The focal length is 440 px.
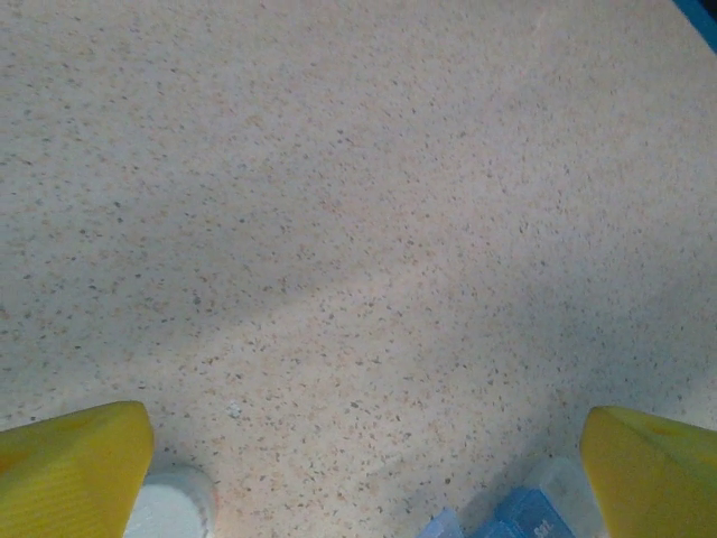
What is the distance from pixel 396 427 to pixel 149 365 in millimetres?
153

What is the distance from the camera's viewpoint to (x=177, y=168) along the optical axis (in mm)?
302

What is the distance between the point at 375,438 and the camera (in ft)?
0.883

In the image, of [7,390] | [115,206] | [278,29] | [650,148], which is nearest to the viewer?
[7,390]

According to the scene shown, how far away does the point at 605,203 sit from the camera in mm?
387

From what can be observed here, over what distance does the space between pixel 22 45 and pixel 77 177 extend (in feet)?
0.381

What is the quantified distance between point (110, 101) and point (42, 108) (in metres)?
0.042

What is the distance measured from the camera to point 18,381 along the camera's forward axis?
0.236 metres

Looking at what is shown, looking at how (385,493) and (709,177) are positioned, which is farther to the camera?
(709,177)

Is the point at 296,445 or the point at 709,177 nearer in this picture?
the point at 296,445

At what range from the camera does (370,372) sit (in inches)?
11.14

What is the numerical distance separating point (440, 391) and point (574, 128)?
291 millimetres

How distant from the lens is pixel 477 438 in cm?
28.3

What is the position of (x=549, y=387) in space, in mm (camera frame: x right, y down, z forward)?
(136, 85, 309)

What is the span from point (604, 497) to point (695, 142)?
50.3 cm

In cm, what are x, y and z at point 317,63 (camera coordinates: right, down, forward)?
(-3.5, -17.3, 36.7)

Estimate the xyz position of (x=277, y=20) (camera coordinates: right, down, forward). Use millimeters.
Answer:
(-70, -213, 373)

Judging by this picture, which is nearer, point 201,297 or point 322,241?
point 201,297

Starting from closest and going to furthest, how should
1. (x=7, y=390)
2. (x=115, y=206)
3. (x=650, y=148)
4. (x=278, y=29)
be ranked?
(x=7, y=390), (x=115, y=206), (x=278, y=29), (x=650, y=148)

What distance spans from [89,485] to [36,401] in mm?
208

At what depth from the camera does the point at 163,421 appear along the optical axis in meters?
0.245

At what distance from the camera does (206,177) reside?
0.305 metres

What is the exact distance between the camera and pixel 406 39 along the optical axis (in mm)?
402
